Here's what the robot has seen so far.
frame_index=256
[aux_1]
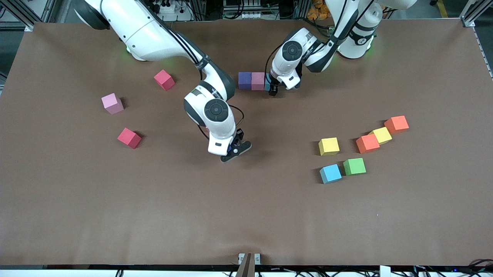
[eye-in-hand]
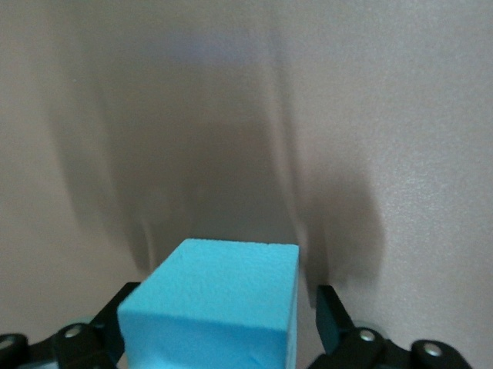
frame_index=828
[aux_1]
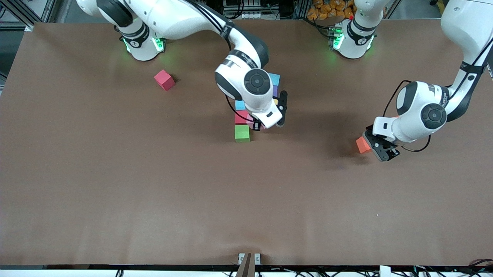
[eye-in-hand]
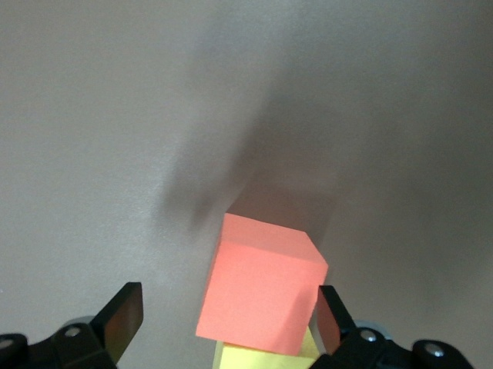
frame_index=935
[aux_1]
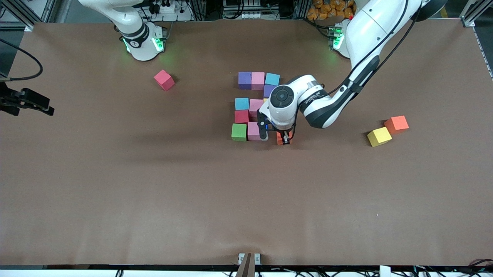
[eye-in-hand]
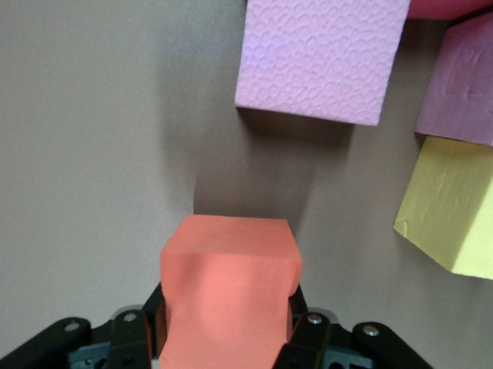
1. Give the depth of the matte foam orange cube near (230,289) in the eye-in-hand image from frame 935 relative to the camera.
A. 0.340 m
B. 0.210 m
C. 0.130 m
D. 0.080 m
C.
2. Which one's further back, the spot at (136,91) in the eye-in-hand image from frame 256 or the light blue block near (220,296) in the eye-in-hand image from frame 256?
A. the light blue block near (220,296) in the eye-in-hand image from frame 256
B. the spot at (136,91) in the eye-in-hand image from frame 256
B.
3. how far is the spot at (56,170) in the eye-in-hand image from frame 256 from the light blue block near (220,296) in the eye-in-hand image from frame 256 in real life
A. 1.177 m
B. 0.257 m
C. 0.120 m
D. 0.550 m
C.
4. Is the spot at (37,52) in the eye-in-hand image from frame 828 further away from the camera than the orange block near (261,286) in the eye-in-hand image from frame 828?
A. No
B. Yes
B.
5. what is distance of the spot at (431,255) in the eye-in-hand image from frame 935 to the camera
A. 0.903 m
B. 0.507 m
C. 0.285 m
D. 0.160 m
D.
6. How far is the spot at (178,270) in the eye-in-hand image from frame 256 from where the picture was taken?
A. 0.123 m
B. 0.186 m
A.
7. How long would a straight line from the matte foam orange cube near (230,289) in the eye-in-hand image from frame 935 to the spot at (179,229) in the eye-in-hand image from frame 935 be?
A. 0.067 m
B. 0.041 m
B.
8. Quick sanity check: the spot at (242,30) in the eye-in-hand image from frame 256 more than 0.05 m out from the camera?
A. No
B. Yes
B.
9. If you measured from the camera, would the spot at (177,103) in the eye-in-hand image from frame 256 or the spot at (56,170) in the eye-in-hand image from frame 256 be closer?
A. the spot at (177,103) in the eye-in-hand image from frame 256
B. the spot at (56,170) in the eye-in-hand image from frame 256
A.
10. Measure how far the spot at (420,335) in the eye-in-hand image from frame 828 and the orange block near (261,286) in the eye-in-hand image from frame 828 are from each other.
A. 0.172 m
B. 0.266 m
A.
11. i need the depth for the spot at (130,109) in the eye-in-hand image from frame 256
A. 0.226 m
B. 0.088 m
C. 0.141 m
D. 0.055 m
C.
